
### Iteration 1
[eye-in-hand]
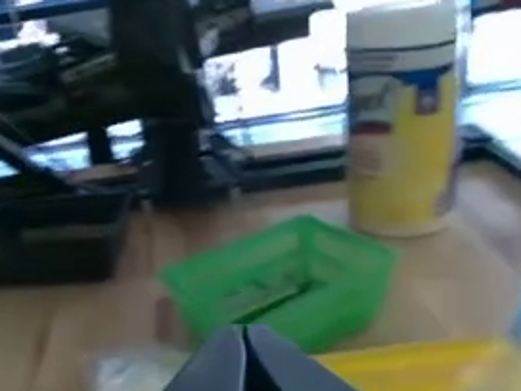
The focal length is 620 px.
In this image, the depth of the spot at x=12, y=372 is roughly 45.6 cm.
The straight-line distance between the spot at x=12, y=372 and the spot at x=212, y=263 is 17.8 cm.
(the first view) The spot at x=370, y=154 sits 59.0 cm from the camera.
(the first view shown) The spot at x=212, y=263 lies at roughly 50.3 cm from the camera.

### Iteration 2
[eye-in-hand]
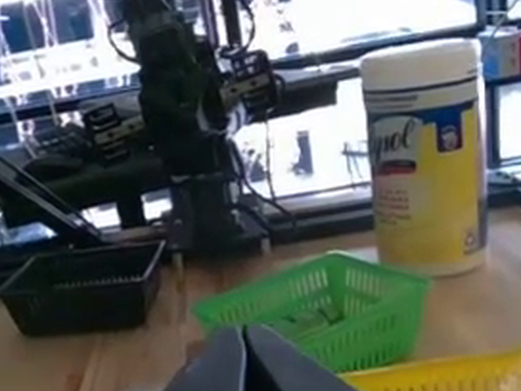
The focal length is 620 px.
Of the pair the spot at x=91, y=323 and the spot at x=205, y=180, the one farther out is the spot at x=205, y=180.
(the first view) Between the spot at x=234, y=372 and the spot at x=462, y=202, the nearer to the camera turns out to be the spot at x=234, y=372.
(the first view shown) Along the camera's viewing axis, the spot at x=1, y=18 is 320.3 cm out.
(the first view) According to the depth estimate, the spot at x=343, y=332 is 46.9 cm from the camera.
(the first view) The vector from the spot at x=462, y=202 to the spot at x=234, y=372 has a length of 62.9 cm.
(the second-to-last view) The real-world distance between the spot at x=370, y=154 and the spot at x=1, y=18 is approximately 312.3 cm.
